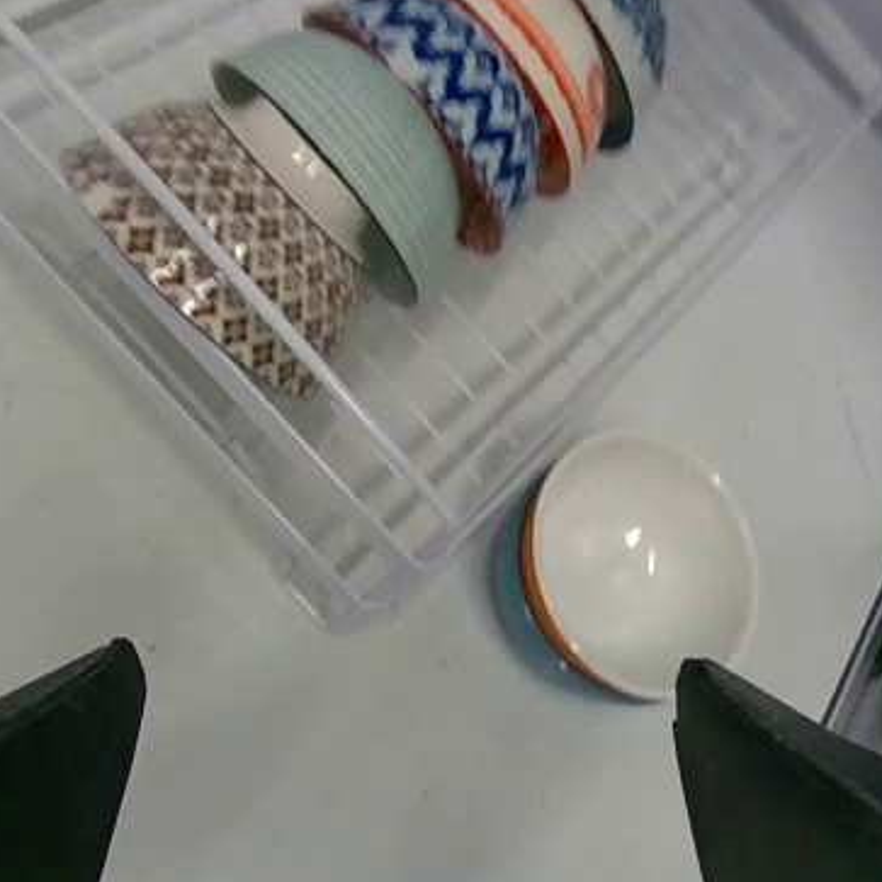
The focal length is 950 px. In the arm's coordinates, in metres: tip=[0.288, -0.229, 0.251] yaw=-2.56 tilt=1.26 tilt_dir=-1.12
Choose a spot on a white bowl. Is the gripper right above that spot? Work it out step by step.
White bowl: pixel (637, 555)
Going straight down, the gripper lands at: (188, 807)
Gap right in the image ~ 0.196 m
Gap up in the image ~ 0.126 m
Image right, in the arm's axes = (cos(yaw), sin(yaw)) = (cos(-2.56), sin(-2.56)) = (-0.836, -0.549)
Image up, in the arm's axes = (-sin(yaw), cos(yaw)) = (0.549, -0.836)
Move = gap right * image right + gap up * image up = 0.196 * (-0.836, -0.549) + 0.126 * (0.549, -0.836) = (-0.095, -0.213) m
Target = tip + move = (0.288, -0.229) + (-0.095, -0.213) = (0.193, -0.442) m
Distance to move = sqrt((-0.095)**2 + (-0.213)**2) = 0.233 m
Lined up (within 0.02 m)? 0.233 >= 0.02, so no
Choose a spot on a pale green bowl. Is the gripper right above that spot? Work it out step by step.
Pale green bowl: pixel (353, 108)
Going straight down, the gripper lands at: (188, 807)
Gap right in the image ~ 0.010 m
Gap up in the image ~ 0.214 m
Image right, in the arm's axes = (cos(yaw), sin(yaw)) = (cos(-2.56), sin(-2.56)) = (-0.836, -0.549)
Image up, in the arm's axes = (-sin(yaw), cos(yaw)) = (0.549, -0.836)
Move = gap right * image right + gap up * image up = 0.010 * (-0.836, -0.549) + 0.214 * (0.549, -0.836) = (0.109, -0.184) m
Target = tip + move = (0.288, -0.229) + (0.109, -0.184) = (0.397, -0.413) m
Distance to move = sqrt(0.109**2 + (-0.184)**2) = 0.214 m
Lined up (within 0.02 m)? 0.214 >= 0.02, so no
